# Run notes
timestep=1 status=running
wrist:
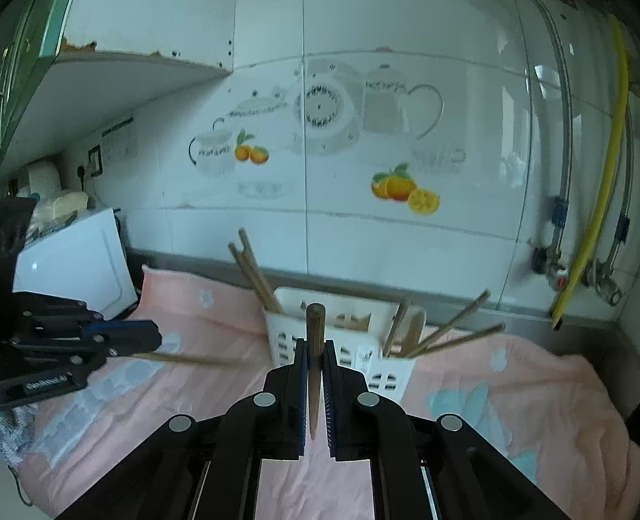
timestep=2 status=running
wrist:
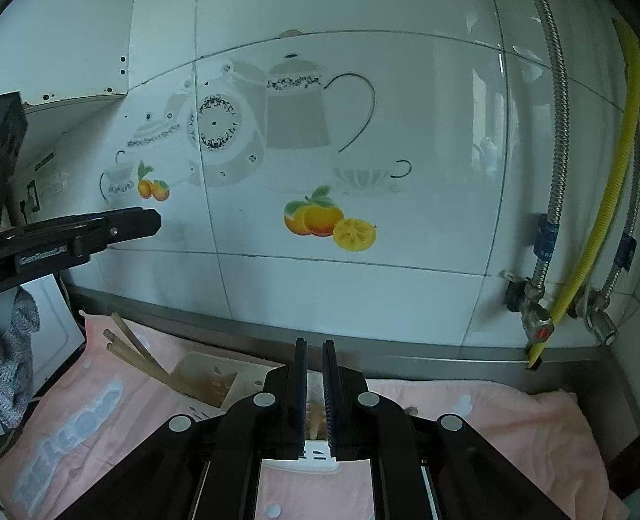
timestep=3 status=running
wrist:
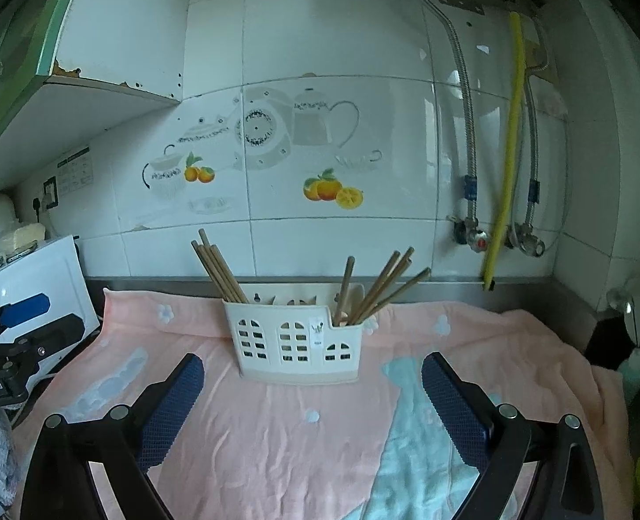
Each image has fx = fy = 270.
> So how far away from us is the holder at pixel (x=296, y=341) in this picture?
Somewhere near 14.2 inches.
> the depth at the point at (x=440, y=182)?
About 16.7 inches from the camera.
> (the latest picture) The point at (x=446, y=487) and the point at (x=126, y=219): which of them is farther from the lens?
The point at (x=126, y=219) is the farther one.
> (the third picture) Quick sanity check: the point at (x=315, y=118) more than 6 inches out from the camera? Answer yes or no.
yes
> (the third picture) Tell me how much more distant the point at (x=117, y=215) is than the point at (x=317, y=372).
Roughly 4.1 inches.
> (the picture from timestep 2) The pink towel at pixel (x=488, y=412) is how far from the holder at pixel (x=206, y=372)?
It's about 15.6 inches.
